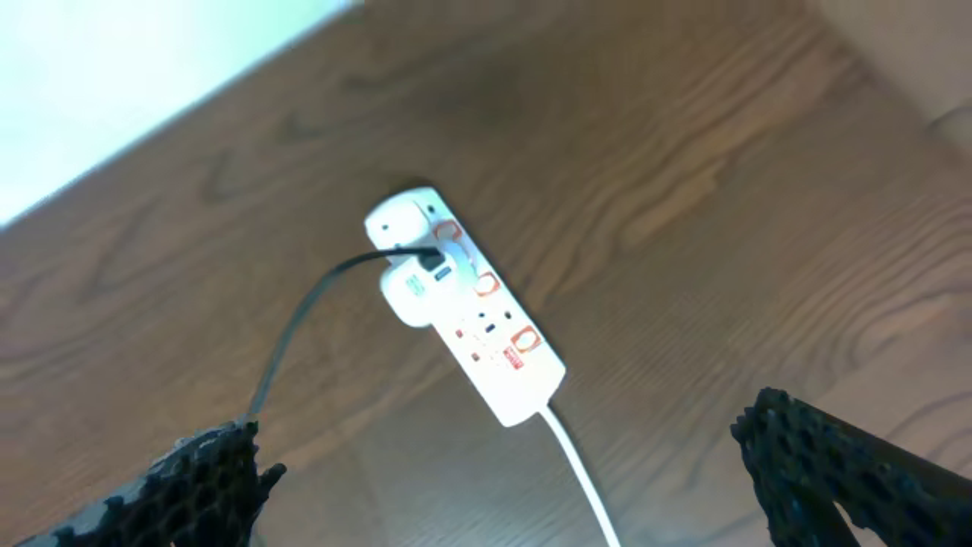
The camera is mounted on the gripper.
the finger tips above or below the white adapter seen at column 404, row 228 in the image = Below.
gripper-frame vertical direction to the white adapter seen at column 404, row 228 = Down.
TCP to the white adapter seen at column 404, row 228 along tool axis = 31.0 cm.
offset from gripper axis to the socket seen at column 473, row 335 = Left: 0.8 cm / down: 13.5 cm.
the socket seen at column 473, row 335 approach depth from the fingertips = 26.0 cm.
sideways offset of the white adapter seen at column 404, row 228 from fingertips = Left: 6.5 cm.
